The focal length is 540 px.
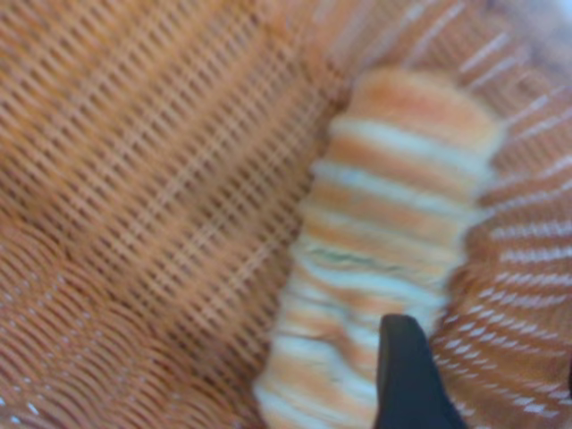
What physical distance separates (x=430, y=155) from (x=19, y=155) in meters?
0.162

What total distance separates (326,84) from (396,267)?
92 millimetres

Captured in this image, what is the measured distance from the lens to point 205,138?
0.777ft

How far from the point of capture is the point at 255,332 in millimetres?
242

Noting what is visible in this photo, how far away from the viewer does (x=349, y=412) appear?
19.9cm

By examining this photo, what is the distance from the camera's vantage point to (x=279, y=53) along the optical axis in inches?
9.46

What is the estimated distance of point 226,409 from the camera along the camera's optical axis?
237mm

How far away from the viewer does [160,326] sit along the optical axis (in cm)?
23.5

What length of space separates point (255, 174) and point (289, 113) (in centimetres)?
3.1

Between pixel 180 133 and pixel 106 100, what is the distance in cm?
3.3

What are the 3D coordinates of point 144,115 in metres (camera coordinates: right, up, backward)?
(-0.058, 0.044, -0.232)

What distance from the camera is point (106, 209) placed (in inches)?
9.09

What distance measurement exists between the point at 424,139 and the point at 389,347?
10.4 centimetres

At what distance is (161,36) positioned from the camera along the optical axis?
0.760 ft

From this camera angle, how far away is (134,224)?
0.765 feet

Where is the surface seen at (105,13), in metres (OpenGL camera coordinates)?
(-0.072, 0.085, -0.226)

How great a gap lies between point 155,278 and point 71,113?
7.7 centimetres

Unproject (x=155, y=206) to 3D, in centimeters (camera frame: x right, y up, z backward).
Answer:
(-5.4, 0.5, -23.4)
